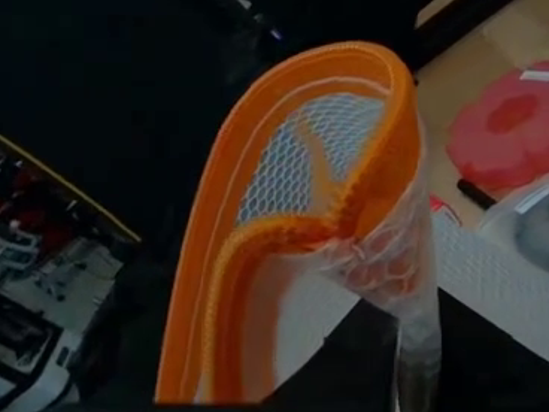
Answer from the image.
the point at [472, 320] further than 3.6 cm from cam yes
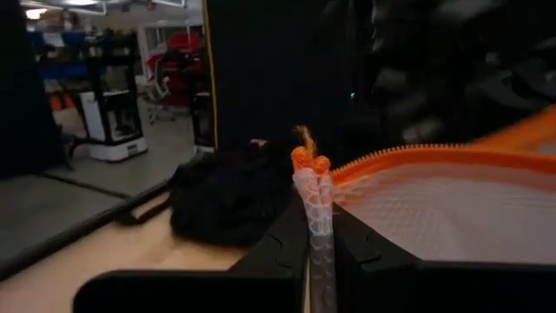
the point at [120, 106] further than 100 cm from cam yes
